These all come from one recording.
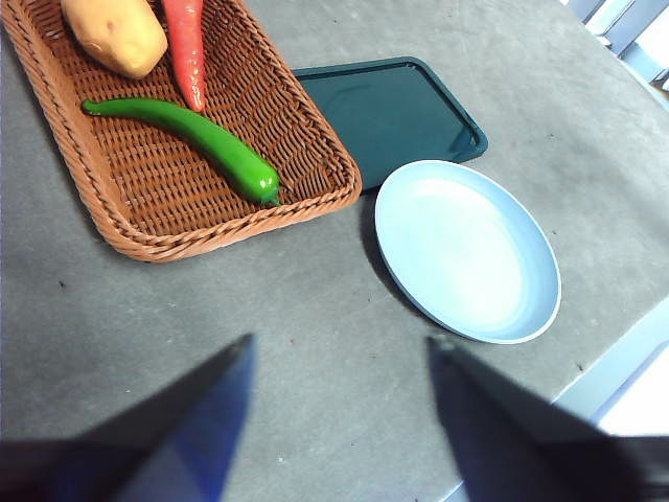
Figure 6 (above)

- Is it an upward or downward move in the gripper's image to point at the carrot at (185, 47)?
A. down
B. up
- B
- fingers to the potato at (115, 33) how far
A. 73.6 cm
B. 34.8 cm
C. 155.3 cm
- B
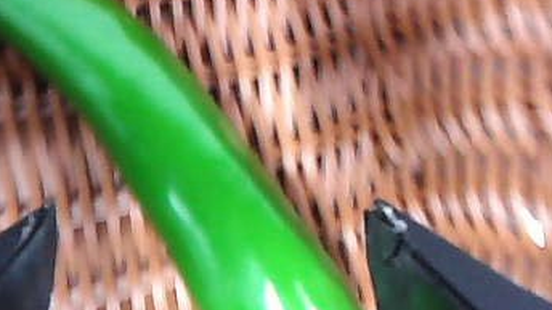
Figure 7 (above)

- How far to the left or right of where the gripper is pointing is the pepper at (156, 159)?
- Left 1.1 cm
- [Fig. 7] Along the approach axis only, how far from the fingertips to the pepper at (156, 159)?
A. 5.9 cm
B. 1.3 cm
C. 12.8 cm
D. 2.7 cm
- B
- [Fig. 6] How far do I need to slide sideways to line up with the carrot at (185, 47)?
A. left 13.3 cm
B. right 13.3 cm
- A
